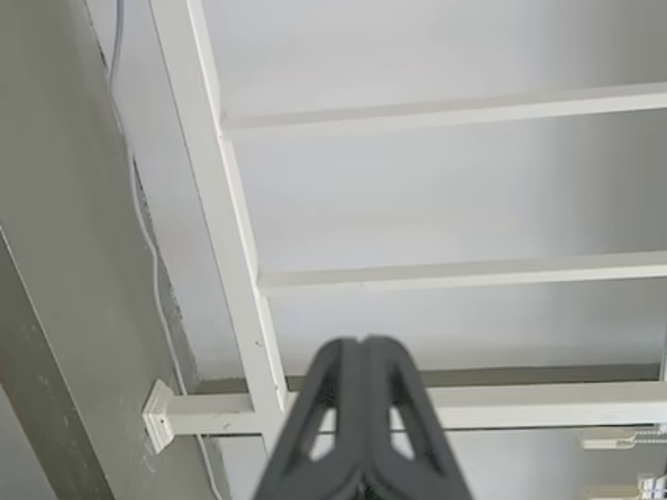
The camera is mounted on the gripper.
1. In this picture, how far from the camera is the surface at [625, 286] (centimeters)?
107.1cm
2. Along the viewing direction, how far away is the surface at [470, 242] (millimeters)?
1087mm
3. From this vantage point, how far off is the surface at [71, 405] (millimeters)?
796mm
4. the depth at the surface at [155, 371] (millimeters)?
1009mm
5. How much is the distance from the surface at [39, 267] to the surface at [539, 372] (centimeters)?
75.4cm
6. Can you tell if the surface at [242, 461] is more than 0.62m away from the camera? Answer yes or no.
Yes
